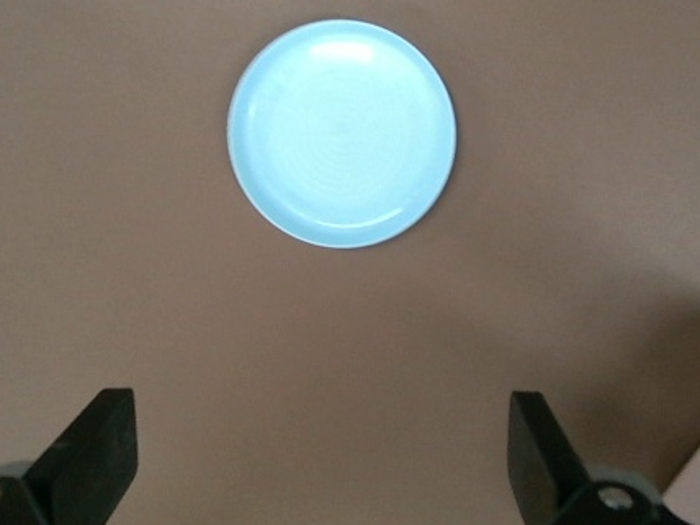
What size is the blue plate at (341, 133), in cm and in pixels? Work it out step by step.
Real span ≈ 19.1 cm
Edge pixels: (226, 134), (457, 134)
Span in the image = 457 − 226 = 231 px
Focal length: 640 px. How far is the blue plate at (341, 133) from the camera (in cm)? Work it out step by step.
Distance from the camera = focal length × real span / span in the image = 640 × 19.1 / 231 = 52.9 cm
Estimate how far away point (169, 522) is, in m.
0.60
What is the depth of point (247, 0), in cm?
53.2
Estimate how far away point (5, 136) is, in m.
0.56
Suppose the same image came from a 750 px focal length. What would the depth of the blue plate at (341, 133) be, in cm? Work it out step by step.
Distance from the camera = focal length × real span / span in the image = 750 × 19.1 / 231 = 62.0 cm
